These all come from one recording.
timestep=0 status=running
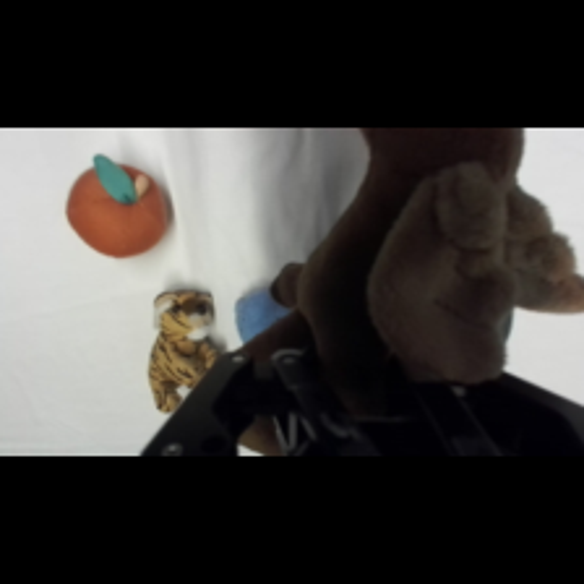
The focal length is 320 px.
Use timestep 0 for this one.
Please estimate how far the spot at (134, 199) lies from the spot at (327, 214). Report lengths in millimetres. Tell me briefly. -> 199 millimetres or so.
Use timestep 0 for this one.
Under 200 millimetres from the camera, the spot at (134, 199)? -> No
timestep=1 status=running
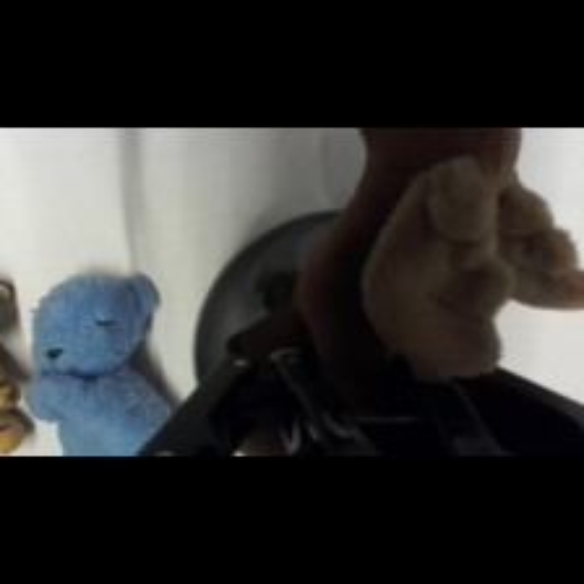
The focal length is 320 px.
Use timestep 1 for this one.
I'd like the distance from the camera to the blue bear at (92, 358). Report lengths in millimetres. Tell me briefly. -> Roughly 195 millimetres from the viewpoint.
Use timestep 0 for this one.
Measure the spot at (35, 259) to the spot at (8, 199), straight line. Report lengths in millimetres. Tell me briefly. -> The distance is about 71 millimetres.
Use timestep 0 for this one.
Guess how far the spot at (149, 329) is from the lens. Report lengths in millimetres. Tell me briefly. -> Around 410 millimetres.
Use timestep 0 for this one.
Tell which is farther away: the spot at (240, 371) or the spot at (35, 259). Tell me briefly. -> I think the spot at (35, 259).
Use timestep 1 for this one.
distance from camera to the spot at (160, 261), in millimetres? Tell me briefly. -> About 234 millimetres.
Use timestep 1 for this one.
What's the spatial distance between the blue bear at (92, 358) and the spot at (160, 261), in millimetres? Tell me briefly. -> My estimate is 79 millimetres.
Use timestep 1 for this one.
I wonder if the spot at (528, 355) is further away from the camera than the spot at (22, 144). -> Yes
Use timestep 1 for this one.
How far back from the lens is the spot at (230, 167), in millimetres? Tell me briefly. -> I'd say 223 millimetres.
